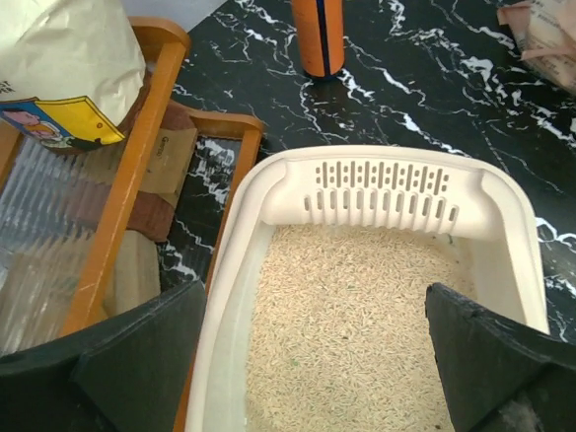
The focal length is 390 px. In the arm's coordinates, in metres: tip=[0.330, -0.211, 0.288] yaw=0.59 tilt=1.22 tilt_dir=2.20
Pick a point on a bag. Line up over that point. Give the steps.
Bag: at (73, 81)
Spot straight below the gripper: (341, 348)
Offset right in the image ≈ -0.172 m
Offset up in the image ≈ 0.158 m
Image right, in the arm's axes = (cos(yaw), sin(yaw)) = (cos(0.59), sin(0.59)) = (0.831, 0.556)
Image up, in the arm's axes = (-sin(yaw), cos(yaw)) = (-0.556, 0.831)
Move = offset right * image right + offset up * image up = -0.172 * (0.831, 0.556) + 0.158 * (-0.556, 0.831) = (-0.231, 0.036) m
Goal = tip + move = (0.330, -0.211) + (-0.231, 0.036) = (0.099, -0.175) m
Distance to move = sqrt((-0.231)^2 + 0.036^2) = 0.234 m
Already lined up (within 0.02 m)? 0.234 >= 0.02, so no
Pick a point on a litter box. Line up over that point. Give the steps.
Litter box: at (424, 191)
Spot straight below the gripper: (341, 348)
Offset right in the image ≈ 0.080 m
Offset up in the image ≈ 0.128 m
Image right, in the arm's axes = (cos(yaw), sin(yaw)) = (cos(0.59), sin(0.59)) = (0.831, 0.556)
Image up, in the arm's axes = (-sin(yaw), cos(yaw)) = (-0.556, 0.831)
Move = offset right * image right + offset up * image up = 0.080 * (0.831, 0.556) + 0.128 * (-0.556, 0.831) = (-0.005, 0.151) m
Goal = tip + move = (0.330, -0.211) + (-0.005, 0.151) = (0.325, -0.060) m
Distance to move = sqrt((-0.005)^2 + 0.151^2) = 0.151 m
Already lined up (within 0.02 m)? 0.151 >= 0.02, so no
